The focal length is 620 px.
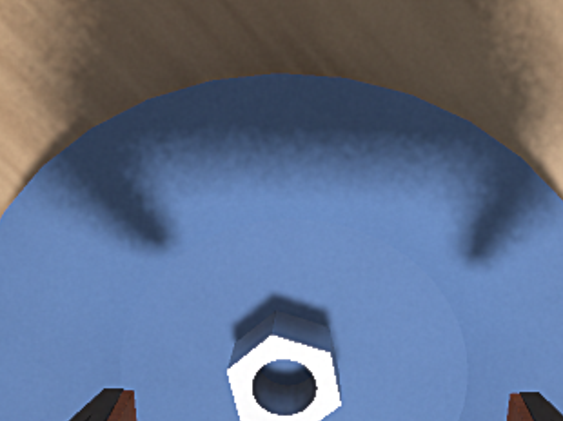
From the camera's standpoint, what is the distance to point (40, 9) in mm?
148

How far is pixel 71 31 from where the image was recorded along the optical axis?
0.490ft

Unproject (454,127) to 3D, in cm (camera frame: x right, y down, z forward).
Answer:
(3.8, -1.8, 13.5)

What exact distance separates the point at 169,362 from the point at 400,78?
9.5cm

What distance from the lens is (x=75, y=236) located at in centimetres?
15.2

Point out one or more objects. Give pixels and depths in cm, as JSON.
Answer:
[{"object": "nut", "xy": [273, 396], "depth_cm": 16.4}, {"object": "plate", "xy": [322, 242], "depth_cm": 15.6}]

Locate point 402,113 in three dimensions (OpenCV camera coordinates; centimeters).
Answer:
(2.7, -2.1, 13.5)

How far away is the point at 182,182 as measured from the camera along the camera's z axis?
0.147 m

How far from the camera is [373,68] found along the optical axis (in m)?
0.147

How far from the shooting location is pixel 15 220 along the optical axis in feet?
0.488

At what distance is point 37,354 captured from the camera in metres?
0.163

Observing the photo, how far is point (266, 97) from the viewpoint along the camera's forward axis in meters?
0.136
